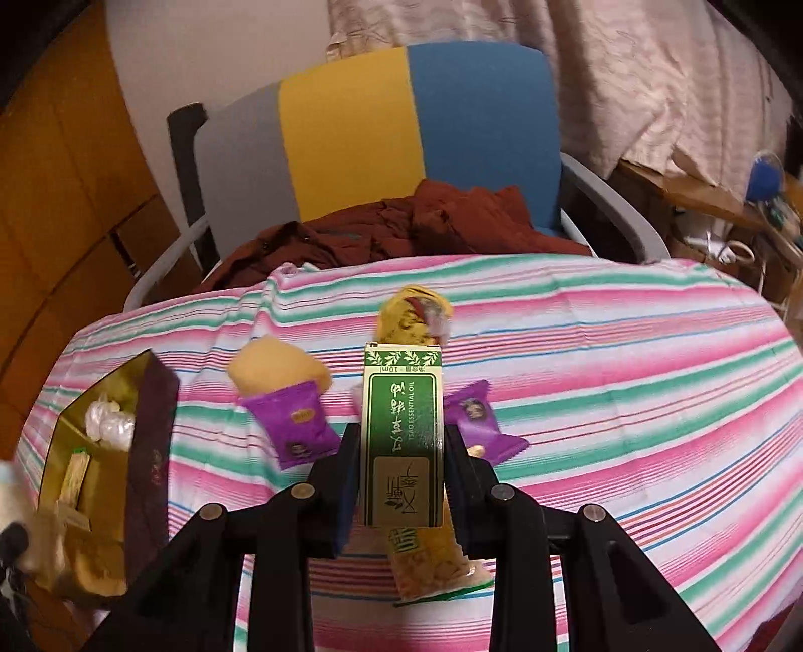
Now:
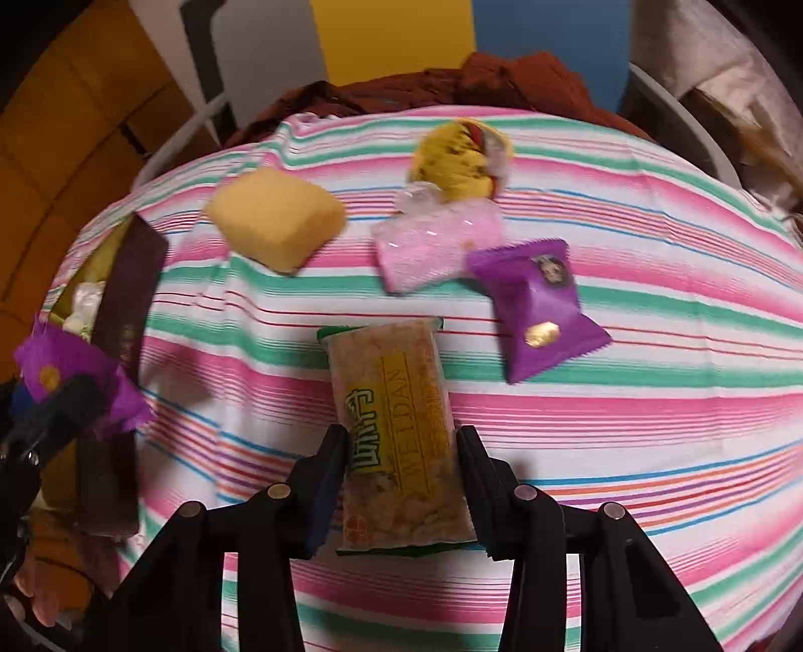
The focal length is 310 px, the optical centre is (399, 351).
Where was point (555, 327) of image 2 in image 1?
[481, 447]
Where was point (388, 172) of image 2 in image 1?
[358, 332]
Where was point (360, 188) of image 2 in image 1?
[338, 348]
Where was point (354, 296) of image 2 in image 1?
hidden
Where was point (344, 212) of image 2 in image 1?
[328, 372]
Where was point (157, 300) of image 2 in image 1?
[177, 431]
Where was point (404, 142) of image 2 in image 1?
[368, 301]
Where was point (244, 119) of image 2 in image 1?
[224, 249]
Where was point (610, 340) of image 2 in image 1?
[529, 444]
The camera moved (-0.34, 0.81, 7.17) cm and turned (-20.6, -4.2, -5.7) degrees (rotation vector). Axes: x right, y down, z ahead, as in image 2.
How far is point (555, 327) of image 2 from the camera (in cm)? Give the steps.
In image 1: (481, 447)
Lens distortion: too large to triangulate
Depth by eye ≈ 12.0 cm
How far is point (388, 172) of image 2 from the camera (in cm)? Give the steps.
In image 1: (358, 332)
Lens distortion: too large to triangulate
Depth by eye ≈ 20.2 cm
